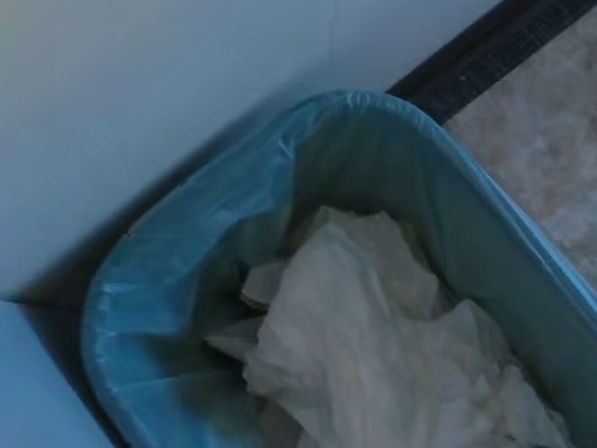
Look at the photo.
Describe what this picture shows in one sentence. A bin with a blue liner, seen from above, holds crumpled white paper and stands in a corner against pale surfaces.
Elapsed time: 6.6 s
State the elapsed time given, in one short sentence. The elapsed time is 6.6 s.
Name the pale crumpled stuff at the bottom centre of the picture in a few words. Crumpled paper or tissues
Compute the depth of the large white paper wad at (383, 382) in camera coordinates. Approximately 71.8 centimeters.
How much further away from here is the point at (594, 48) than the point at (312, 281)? Approximately 21.2 centimeters.
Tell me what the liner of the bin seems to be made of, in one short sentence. It seems to be made of thin plastic.
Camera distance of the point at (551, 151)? Approximately 93.2 centimeters.
